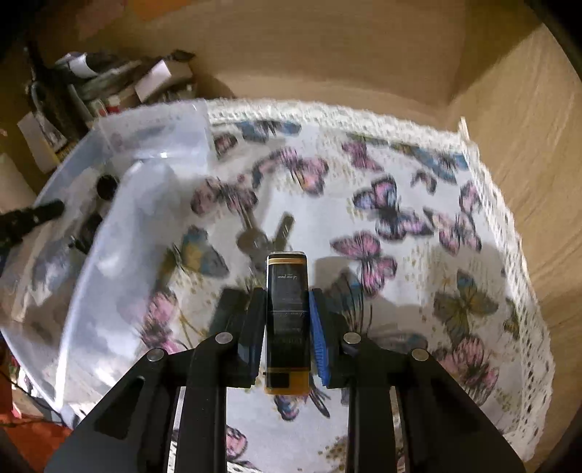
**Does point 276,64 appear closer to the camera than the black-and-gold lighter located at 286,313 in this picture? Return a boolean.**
False

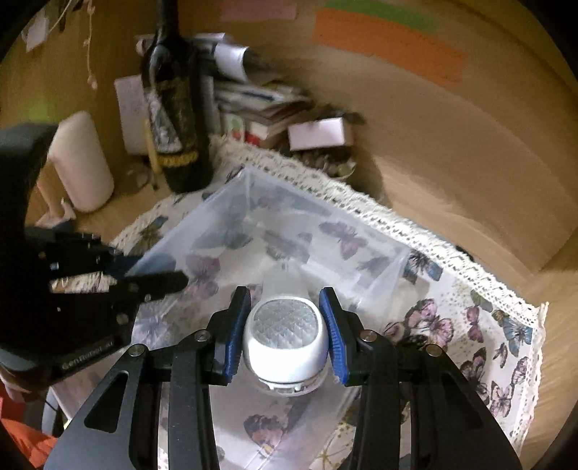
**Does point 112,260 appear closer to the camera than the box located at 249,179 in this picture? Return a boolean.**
True

